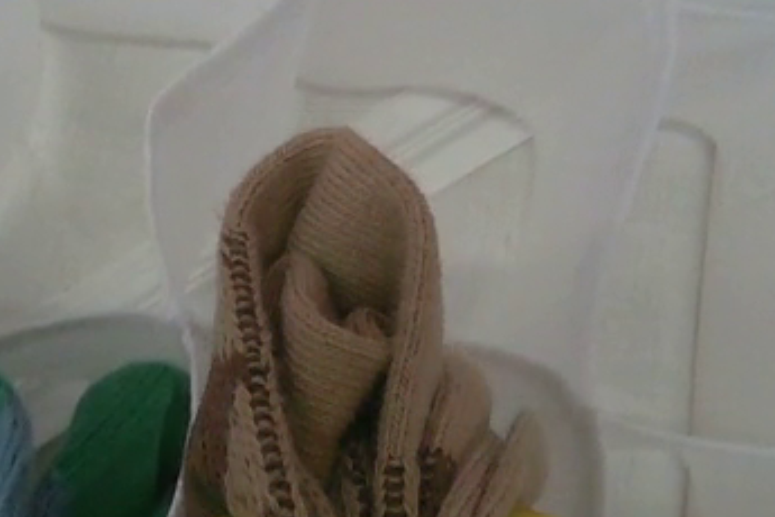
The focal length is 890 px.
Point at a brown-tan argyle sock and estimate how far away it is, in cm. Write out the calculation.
Pixel: (349, 448)
Edges: (196, 423), (543, 476)
Size in the image = sqrt((543 - 196)**2 + (476 - 423)**2) = 351 px
True size ~ 3.5 cm
Depth = focal length * true size / size in the image = 890 * 3.5 / 351 = 8.9 cm
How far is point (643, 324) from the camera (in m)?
0.218
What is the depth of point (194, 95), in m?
0.152
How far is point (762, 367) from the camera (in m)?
0.187
